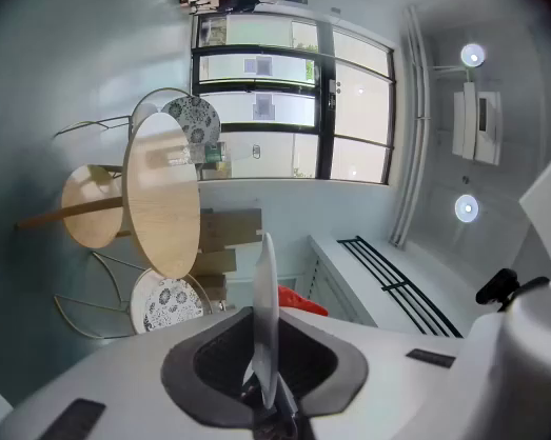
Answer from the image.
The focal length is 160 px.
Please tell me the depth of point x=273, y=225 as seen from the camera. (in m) The depth is 3.057m.
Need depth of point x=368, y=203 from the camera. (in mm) Roughly 3320mm from the viewpoint.
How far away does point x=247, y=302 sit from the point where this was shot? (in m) The depth is 3.771m.
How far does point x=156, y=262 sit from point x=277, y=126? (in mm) Roughly 3042mm.
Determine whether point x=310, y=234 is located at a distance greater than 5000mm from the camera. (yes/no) no
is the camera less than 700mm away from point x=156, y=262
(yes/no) yes
